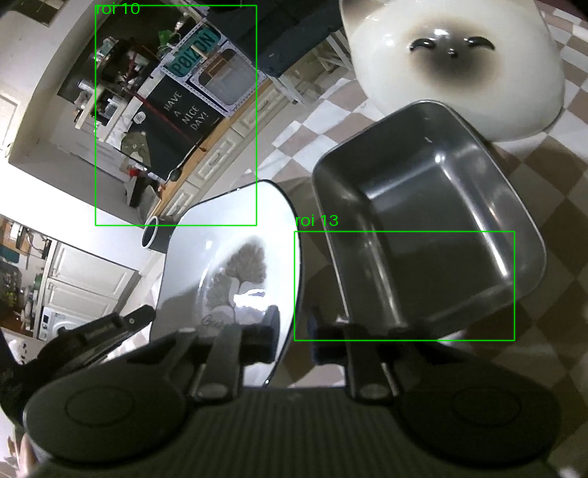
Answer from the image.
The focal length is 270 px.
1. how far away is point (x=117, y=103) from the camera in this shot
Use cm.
The camera is 126.3 cm from point (x=117, y=103).
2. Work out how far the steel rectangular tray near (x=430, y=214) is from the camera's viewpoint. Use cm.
Around 17.2 cm.
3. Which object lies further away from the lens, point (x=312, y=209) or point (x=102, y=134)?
I'd go with point (x=102, y=134).
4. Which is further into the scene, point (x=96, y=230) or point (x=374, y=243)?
The farther one is point (x=96, y=230).
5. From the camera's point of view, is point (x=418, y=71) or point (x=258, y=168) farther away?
My answer is point (x=258, y=168).
